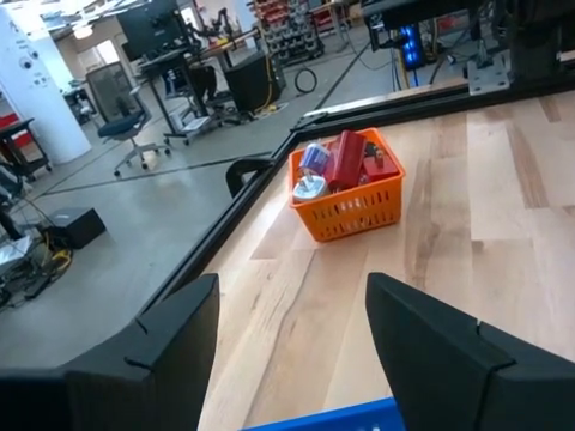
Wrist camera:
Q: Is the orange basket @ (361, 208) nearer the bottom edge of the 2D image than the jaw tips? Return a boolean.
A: False.
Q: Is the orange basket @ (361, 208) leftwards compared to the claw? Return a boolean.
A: False
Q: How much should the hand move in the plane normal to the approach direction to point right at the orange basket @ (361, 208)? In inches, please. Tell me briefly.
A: You'd move 3.5 inches right and 2.6 inches down.
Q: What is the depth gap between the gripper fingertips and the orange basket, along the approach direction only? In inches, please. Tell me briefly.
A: I'd say 10.4 inches.
